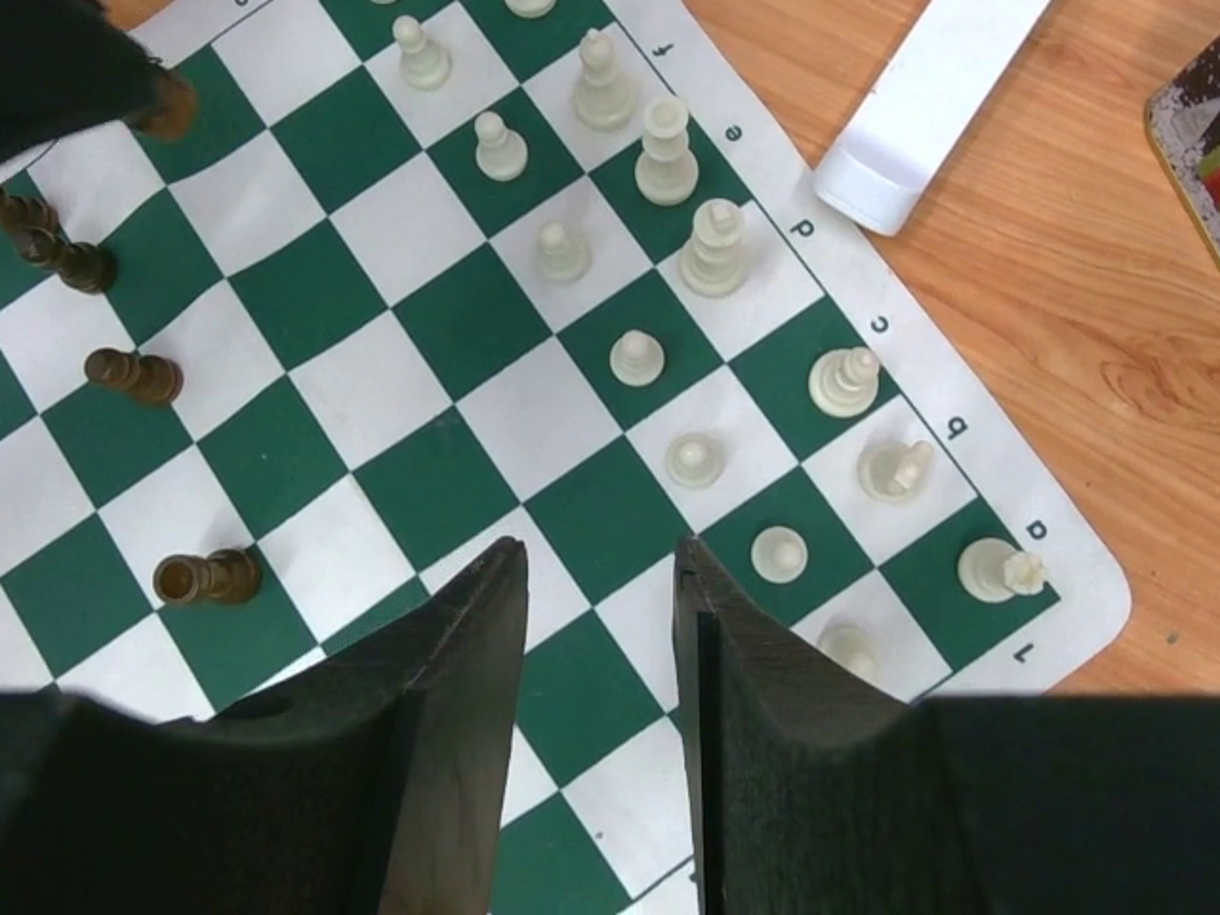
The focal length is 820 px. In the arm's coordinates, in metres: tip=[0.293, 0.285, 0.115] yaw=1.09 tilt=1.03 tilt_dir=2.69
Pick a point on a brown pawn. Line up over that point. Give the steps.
Brown pawn: pixel (191, 580)
Going straight down, the gripper lands at: (628, 571)
Error right in the picture ≈ -0.116 m
Error up in the picture ≈ -0.003 m
Picture right, in the arm's axes = (cos(yaw), sin(yaw)) = (cos(1.09), sin(1.09)) = (0.462, 0.887)
Picture up, in the arm's axes = (-sin(yaw), cos(yaw)) = (-0.887, 0.462)
Move = error right * picture right + error up * picture up = -0.116 * (0.462, 0.887) + (-0.003) * (-0.887, 0.462) = (-0.051, -0.104) m
Target = tip + move = (0.293, 0.285) + (-0.051, -0.104) = (0.242, 0.181) m
Length of the move = sqrt((-0.051)^2 + (-0.104)^2) = 0.116 m
Lined up to begin with (within 0.02 m)? 0.116 >= 0.02, so no
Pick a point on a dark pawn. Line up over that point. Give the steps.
Dark pawn: pixel (81, 262)
Going straight down, the gripper lands at: (628, 571)
Error right in the picture ≈ -0.167 m
Error up in the picture ≈ 0.093 m
Picture right, in the arm's axes = (cos(yaw), sin(yaw)) = (cos(1.09), sin(1.09)) = (0.462, 0.887)
Picture up, in the arm's axes = (-sin(yaw), cos(yaw)) = (-0.887, 0.462)
Move = error right * picture right + error up * picture up = -0.167 * (0.462, 0.887) + 0.093 * (-0.887, 0.462) = (-0.160, -0.105) m
Target = tip + move = (0.293, 0.285) + (-0.160, -0.105) = (0.133, 0.180) m
Length of the move = sqrt((-0.160)^2 + (-0.105)^2) = 0.191 m
Lined up to begin with (within 0.02 m)? 0.191 >= 0.02, so no
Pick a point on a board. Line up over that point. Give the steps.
Board: pixel (399, 420)
Going straight down, the gripper lands at: (628, 571)
Error right in the picture ≈ -0.070 m
Error up in the picture ≈ 0.046 m
Picture right, in the arm's axes = (cos(yaw), sin(yaw)) = (cos(1.09), sin(1.09)) = (0.462, 0.887)
Picture up, in the arm's axes = (-sin(yaw), cos(yaw)) = (-0.887, 0.462)
Move = error right * picture right + error up * picture up = -0.070 * (0.462, 0.887) + 0.046 * (-0.887, 0.462) = (-0.073, -0.041) m
Target = tip + move = (0.293, 0.285) + (-0.073, -0.041) = (0.220, 0.244) m
Length of the move = sqrt((-0.073)^2 + (-0.041)^2) = 0.084 m
Lined up to begin with (within 0.02 m)? 0.084 >= 0.02, so no
